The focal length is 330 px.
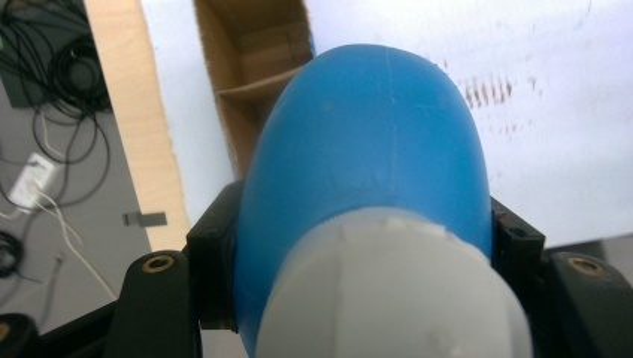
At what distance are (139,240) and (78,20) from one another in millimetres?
776

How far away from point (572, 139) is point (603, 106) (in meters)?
0.06

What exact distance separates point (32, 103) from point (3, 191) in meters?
0.36

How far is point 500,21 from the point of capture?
0.44m

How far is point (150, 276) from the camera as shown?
7.5 cm

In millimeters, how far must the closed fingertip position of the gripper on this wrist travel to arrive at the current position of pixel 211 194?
412

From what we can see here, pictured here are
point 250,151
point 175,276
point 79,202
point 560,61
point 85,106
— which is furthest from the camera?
point 79,202

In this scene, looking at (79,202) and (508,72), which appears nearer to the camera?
(508,72)

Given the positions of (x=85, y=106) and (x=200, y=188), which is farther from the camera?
(x=85, y=106)

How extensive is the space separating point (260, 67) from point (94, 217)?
3.611 feet

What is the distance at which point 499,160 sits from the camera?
46.2 centimetres

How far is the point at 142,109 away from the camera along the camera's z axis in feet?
1.59

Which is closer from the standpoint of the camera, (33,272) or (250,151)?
(250,151)

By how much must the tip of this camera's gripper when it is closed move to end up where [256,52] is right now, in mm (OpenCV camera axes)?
(-93, -182, 331)

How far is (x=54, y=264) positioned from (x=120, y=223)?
0.33m

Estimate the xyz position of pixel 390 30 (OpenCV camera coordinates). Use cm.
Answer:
(10.1, -20.5, 44.3)

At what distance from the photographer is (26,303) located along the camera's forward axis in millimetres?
1263

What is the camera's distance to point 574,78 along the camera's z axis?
0.44 metres

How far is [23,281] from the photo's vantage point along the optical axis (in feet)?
4.10

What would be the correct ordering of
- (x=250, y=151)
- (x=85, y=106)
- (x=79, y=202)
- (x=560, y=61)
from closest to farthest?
(x=250, y=151), (x=560, y=61), (x=85, y=106), (x=79, y=202)

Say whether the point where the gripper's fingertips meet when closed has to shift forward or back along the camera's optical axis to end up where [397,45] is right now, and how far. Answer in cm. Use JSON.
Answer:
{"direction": "forward", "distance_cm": 33.2}

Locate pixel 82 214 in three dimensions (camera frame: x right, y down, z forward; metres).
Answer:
(-0.872, 0.129, 1.198)

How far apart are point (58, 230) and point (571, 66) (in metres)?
1.57

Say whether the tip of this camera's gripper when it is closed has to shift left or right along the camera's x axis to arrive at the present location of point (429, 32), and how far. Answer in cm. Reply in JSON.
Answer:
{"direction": "right", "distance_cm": 14.4}

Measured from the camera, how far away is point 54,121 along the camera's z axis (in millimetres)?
1140

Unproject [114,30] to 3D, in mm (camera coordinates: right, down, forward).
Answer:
(-296, -218, 470)

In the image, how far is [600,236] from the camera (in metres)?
0.47
